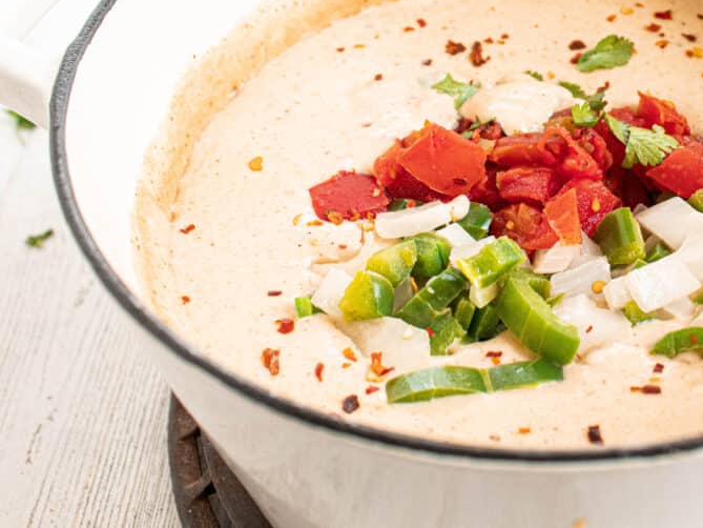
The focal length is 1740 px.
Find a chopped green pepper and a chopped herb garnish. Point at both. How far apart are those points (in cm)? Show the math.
Chopped green pepper: pixel (436, 384), depth ≈ 38.0 cm
Chopped herb garnish: pixel (642, 142), depth ≈ 43.8 cm
Difference in the image plane ≈ 7.2 cm
Depth difference = 43.8 - 38.0 = 5.8 cm
Straight-line distance = √(difference in the image plane² + depth difference²) = √(7.2² + 5.8²) = 9.2 cm
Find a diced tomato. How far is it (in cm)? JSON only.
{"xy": [691, 169], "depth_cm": 43.8}
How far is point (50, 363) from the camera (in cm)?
48.1
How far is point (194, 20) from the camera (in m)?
0.47
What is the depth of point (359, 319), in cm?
40.2
